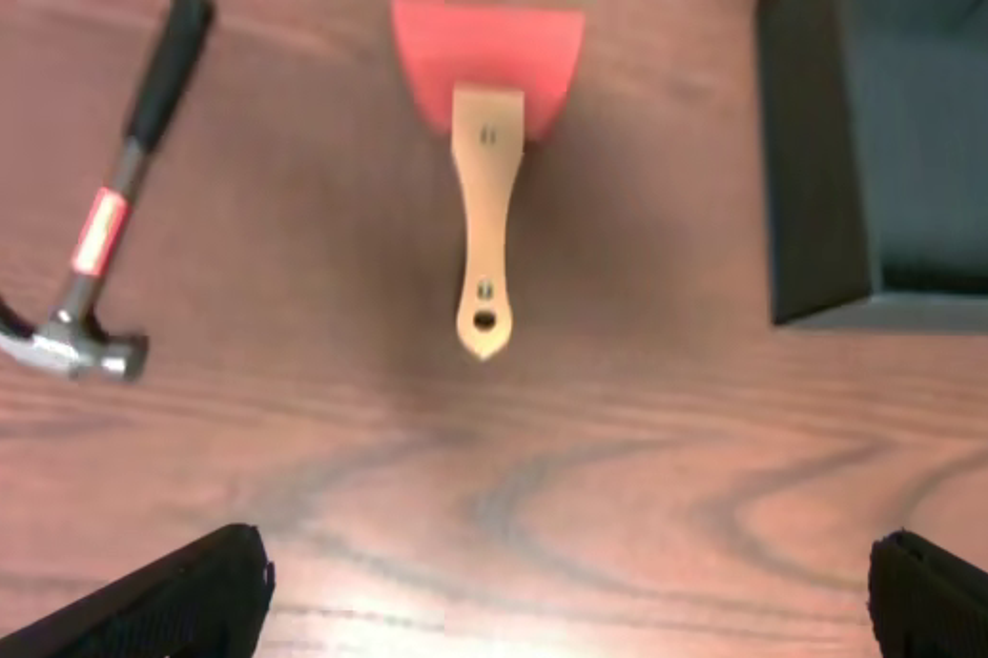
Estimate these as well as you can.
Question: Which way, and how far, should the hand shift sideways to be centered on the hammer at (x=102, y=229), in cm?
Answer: 20.0 centimeters to the left

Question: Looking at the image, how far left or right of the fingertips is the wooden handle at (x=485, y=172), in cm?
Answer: 4.0 centimeters to the left

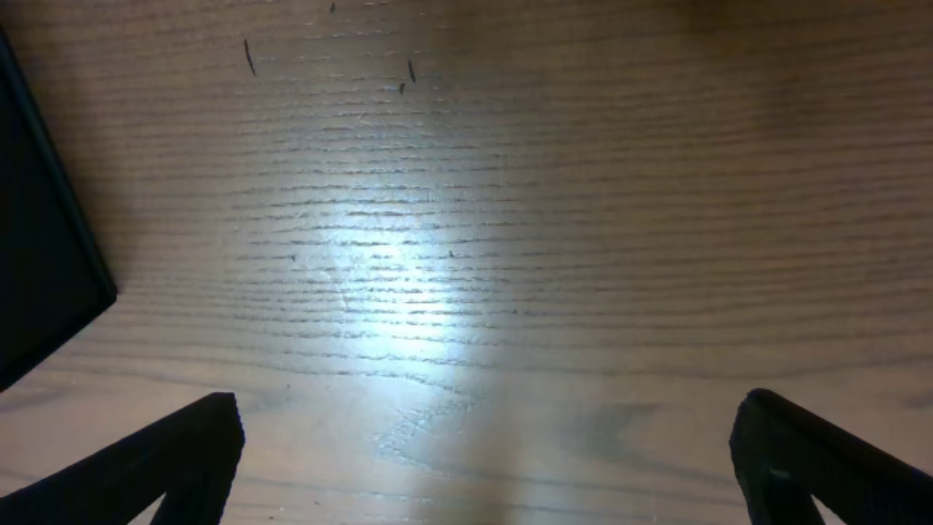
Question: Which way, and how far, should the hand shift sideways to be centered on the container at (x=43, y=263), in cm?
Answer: 14.5 centimeters to the left

